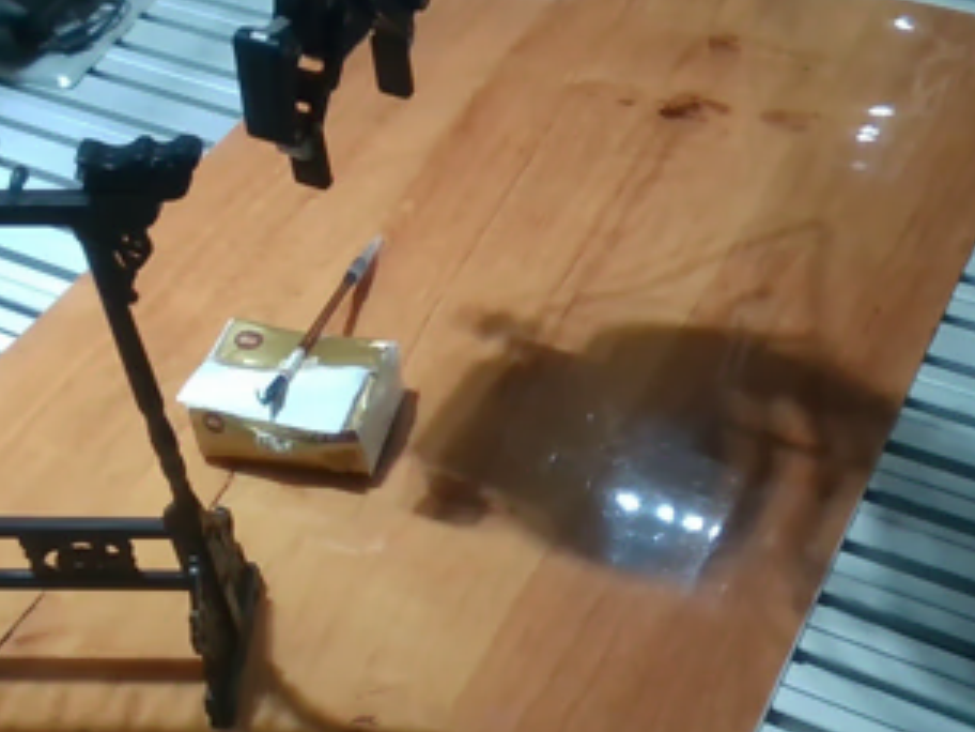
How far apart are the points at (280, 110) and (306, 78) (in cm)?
3.2
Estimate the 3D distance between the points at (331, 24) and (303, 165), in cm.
7.6
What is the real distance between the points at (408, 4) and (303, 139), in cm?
11.5
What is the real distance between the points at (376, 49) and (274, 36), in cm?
13.1
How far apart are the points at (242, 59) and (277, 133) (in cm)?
4.1
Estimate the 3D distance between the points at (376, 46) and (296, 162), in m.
0.100
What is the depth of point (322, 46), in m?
0.757
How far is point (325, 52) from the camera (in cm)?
75.7
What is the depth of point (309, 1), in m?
0.734
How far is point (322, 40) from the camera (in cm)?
75.4
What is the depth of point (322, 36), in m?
0.753
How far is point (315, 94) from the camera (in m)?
0.762
